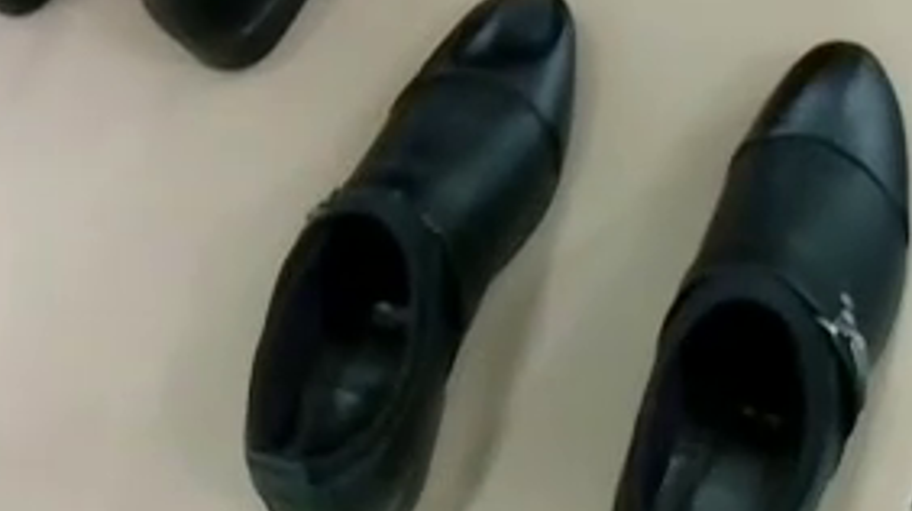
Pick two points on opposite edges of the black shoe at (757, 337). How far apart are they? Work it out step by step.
True span ≈ 8.0 cm
Edge pixels: (672, 304), (865, 380)
Span in pixels = √((865 − 672)² + (380 − 304)²) = 207 px
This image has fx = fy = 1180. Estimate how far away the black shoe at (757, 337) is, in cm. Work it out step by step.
Distance = focal length × true span / span in pixels = 1180 × 8.0 / 207 = 45.6 cm
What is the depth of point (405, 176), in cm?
48.1
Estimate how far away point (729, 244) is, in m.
0.467
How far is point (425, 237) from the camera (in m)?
0.459
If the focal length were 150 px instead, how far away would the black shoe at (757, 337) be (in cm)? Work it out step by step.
Distance = focal length × true span / span in pixels = 150 × 8.0 / 207 = 5.8 cm
